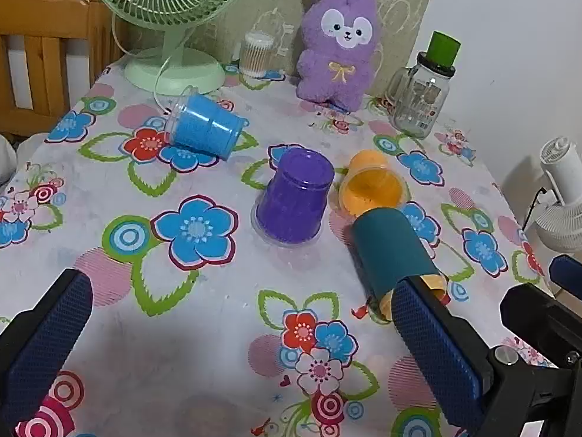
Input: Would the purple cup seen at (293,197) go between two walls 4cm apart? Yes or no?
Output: No
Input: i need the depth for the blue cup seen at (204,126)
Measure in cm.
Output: Around 41.9cm.
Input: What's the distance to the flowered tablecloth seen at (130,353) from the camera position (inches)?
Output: That's 9.6in.
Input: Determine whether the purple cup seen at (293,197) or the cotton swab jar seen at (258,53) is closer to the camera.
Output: The closer one is the purple cup.
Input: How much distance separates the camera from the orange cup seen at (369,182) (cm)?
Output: Somewhere near 41.4cm.
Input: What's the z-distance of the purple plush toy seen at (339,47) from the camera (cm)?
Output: 56.5cm, roughly.
